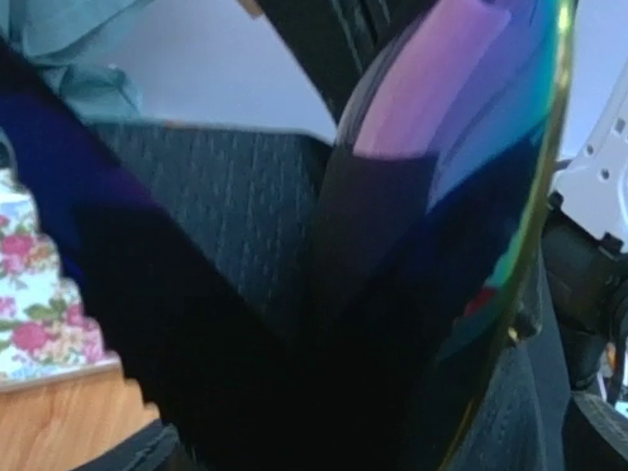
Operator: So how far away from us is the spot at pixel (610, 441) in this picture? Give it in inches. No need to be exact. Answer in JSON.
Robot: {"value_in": 4}
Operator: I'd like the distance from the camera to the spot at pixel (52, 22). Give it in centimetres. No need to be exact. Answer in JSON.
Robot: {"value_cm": 64}
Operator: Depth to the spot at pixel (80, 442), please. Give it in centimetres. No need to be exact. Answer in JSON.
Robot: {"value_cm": 50}
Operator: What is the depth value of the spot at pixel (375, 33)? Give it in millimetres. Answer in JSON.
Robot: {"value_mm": 115}
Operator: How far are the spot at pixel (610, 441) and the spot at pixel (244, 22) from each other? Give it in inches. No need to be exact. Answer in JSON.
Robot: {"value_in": 26}
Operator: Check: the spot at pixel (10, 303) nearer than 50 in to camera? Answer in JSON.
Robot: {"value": true}
